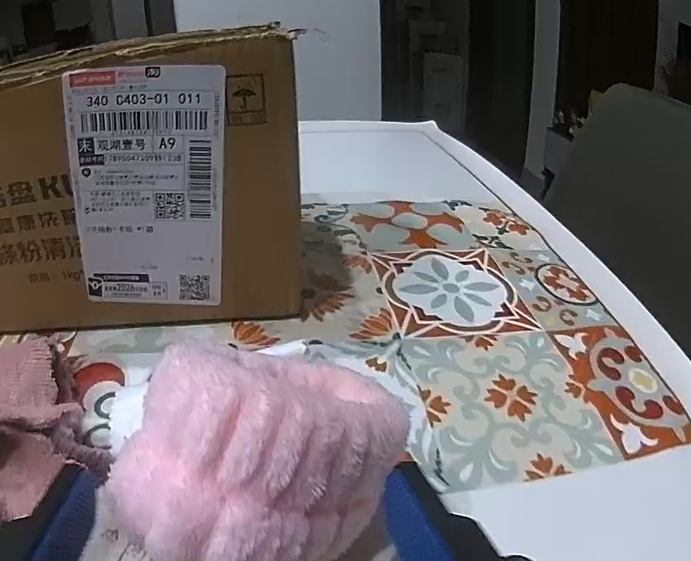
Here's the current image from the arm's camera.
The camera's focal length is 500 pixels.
### how far between pixel column 512, row 229 and pixel column 232, row 245
Options: 244 mm | 376 mm | 158 mm | 581 mm
244 mm

### Verify: pixel column 50, row 534 has smaller depth from the camera than pixel column 513, row 137.
Options: No | Yes
Yes

### depth from camera for pixel column 125, row 451
Options: 35 mm | 109 mm | 51 mm | 75 mm
109 mm

### How far from the camera would you say pixel column 154, row 335 is?
Options: 149 mm | 255 mm | 437 mm
255 mm

### Has pixel column 512, row 229 got more than 600 mm of space between it and the camera?
Options: Yes | No
No

